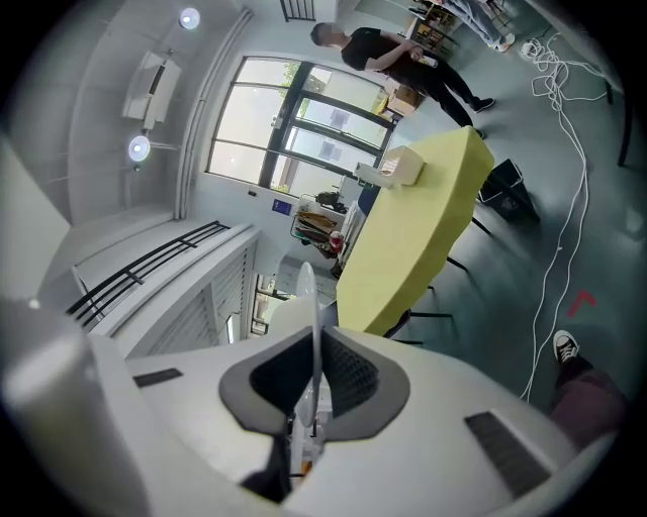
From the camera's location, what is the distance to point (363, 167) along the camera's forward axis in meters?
0.78

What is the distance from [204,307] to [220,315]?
820mm

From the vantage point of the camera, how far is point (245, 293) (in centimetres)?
452.5

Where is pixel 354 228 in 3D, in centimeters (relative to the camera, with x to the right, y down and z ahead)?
(55.5, -45.4, 257.8)

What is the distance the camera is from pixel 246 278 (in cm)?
427.8

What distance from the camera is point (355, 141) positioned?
3.05 m

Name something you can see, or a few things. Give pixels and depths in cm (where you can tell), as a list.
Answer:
- table (414, 241): 50.4 cm
- plate (305, 293)

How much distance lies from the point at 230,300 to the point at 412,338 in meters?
4.24

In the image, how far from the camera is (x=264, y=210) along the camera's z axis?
353.3 centimetres

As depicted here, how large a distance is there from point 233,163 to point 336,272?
3769 millimetres

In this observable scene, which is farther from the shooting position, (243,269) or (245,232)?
(243,269)

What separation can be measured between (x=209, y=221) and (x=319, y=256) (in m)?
3.23

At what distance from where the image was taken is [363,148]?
3.11m

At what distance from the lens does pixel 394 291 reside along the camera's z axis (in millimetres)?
533

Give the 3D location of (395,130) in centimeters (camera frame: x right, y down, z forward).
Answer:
(164.6, -278.1, 266.3)

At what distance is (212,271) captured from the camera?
2064 mm

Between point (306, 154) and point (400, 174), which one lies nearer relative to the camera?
point (400, 174)

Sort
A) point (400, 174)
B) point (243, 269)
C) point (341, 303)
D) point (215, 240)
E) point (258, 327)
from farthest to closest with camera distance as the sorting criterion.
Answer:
point (258, 327)
point (243, 269)
point (215, 240)
point (341, 303)
point (400, 174)
